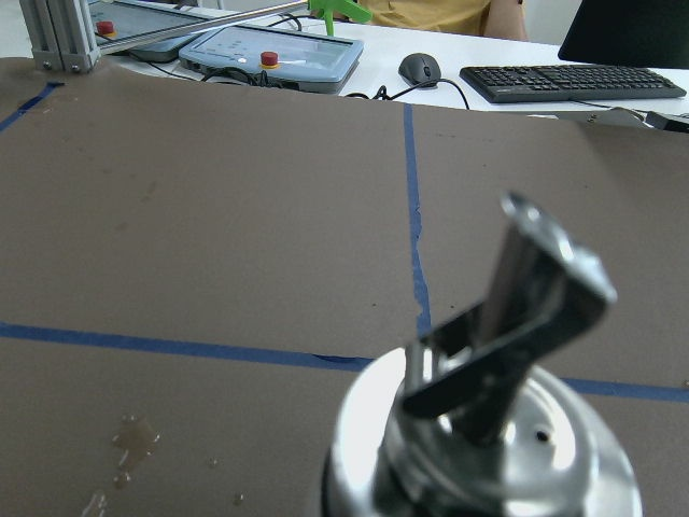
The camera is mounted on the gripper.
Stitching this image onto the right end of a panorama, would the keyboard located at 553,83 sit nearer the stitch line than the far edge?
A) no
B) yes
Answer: A) no
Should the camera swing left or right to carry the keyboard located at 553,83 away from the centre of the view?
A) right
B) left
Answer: B) left
